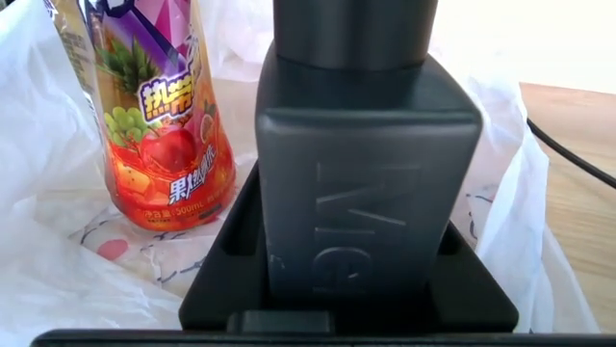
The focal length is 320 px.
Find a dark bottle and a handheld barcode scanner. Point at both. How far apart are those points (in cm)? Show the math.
Dark bottle: pixel (369, 120), depth ≈ 5.0 cm
Handheld barcode scanner: pixel (341, 266), depth ≈ 6.7 cm
Offset in the image plane ≈ 2.8 cm
Depth offset = 6.7 − 5.0 = 1.7 cm
Straight-line distance = √(offset in the image plane² + depth offset²) = √(2.8² + 1.7²) = 3.3 cm
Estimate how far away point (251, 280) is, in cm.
7.4
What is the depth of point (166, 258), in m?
0.156
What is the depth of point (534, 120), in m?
0.287
